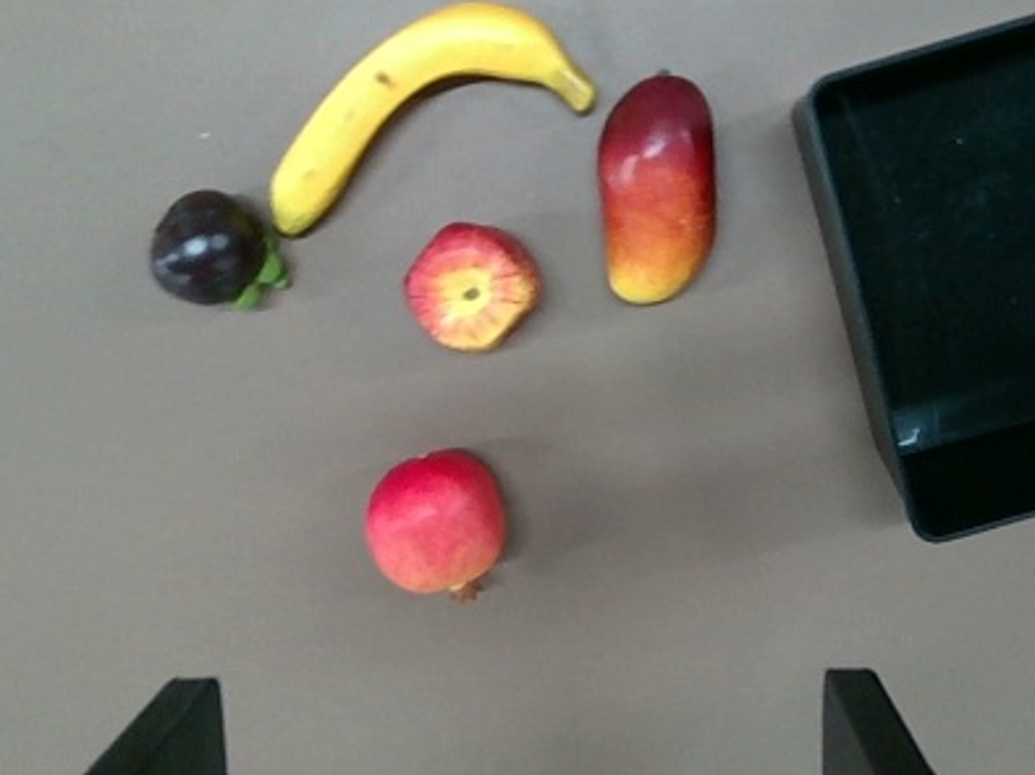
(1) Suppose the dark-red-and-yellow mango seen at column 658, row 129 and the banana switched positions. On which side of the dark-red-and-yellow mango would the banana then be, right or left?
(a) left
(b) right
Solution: b
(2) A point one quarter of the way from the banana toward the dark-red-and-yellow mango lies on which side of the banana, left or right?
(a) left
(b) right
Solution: b
